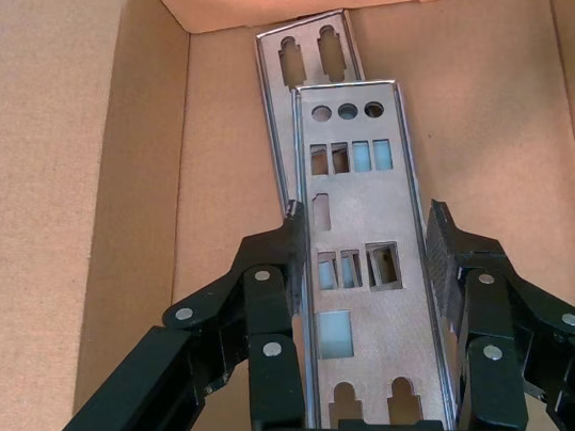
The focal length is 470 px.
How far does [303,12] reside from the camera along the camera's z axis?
0.227 m

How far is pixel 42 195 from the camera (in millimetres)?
180

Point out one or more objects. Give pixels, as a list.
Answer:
- box floor [490,132]

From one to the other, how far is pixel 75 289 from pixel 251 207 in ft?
0.256

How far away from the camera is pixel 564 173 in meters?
0.183

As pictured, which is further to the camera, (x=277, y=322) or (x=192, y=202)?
(x=192, y=202)

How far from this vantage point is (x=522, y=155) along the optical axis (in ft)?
0.622

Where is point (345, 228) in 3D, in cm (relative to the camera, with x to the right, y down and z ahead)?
(2.1, 0.5, 16.8)

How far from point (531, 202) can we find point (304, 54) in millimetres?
124

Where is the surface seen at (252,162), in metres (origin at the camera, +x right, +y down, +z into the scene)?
(-0.016, -0.025, 0.220)

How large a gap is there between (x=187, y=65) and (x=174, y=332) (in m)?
0.172

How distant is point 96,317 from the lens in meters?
0.174

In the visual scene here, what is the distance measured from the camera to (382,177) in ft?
0.566

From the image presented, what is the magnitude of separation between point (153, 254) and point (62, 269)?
40mm

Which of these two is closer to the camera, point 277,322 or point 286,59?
point 277,322

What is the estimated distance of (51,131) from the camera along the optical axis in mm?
186

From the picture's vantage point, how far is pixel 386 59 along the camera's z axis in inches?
8.50

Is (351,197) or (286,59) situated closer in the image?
(351,197)
